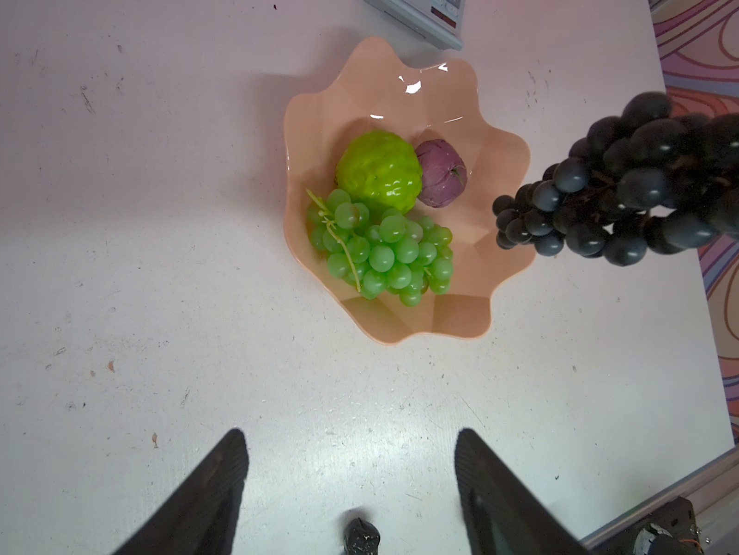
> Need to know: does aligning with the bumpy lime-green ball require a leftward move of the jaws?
no
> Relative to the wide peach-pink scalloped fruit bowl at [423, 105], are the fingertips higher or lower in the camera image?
lower
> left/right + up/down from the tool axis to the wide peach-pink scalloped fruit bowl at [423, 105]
right by 7.8 centimetres / up by 8.9 centimetres
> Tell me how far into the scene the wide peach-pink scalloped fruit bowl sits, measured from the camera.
31.0 centimetres
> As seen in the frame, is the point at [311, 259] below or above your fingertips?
above
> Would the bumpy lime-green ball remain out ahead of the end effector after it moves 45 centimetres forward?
no
